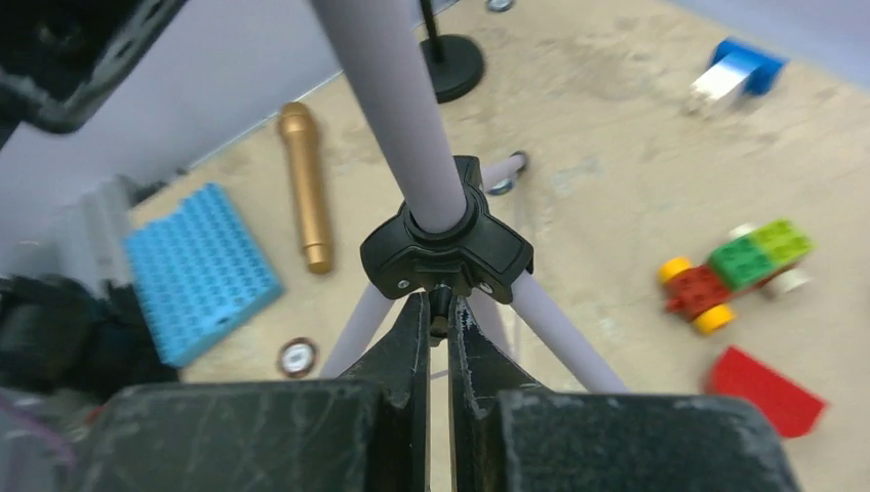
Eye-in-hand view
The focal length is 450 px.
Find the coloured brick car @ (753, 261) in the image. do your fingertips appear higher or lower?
lower

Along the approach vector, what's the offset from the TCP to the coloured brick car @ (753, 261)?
~13.5 cm

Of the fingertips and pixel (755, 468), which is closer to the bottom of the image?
pixel (755, 468)

